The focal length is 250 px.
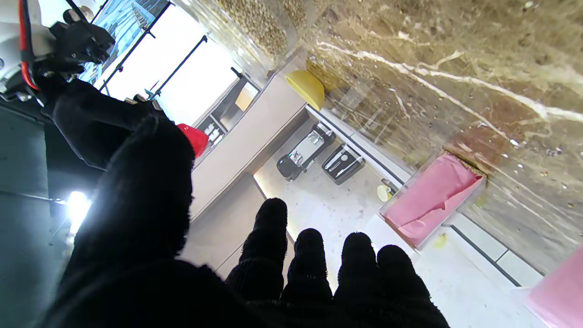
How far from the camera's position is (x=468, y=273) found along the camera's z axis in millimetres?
539

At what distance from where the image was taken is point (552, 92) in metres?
0.117

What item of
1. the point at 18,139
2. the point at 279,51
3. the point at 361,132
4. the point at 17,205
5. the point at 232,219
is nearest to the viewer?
the point at 279,51

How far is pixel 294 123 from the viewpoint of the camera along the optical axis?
91.7 cm

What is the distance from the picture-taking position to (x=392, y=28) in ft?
0.562

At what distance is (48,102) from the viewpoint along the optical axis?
0.766 ft

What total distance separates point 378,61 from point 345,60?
0.212 ft

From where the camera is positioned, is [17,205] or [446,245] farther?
[17,205]

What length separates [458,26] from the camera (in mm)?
127

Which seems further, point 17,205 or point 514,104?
point 17,205

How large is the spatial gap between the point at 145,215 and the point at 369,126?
16.41 inches

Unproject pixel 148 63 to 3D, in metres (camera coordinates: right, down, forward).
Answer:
(-1.166, -0.833, 1.963)

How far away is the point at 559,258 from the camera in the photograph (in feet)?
0.940

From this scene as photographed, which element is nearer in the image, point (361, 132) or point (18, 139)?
point (361, 132)

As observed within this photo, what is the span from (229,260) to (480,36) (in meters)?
0.851

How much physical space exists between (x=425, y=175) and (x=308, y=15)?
0.210m

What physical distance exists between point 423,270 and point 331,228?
24.1cm

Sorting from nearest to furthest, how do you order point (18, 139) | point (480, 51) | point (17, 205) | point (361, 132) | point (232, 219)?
point (480, 51)
point (361, 132)
point (232, 219)
point (17, 205)
point (18, 139)

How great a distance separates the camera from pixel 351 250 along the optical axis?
0.123m

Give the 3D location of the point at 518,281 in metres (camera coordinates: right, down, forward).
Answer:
(0.458, 0.233, 0.502)

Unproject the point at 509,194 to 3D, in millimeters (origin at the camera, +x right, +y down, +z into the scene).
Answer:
(214, 26, 245)

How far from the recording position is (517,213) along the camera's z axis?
0.890ft

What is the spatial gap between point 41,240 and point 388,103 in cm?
259.7
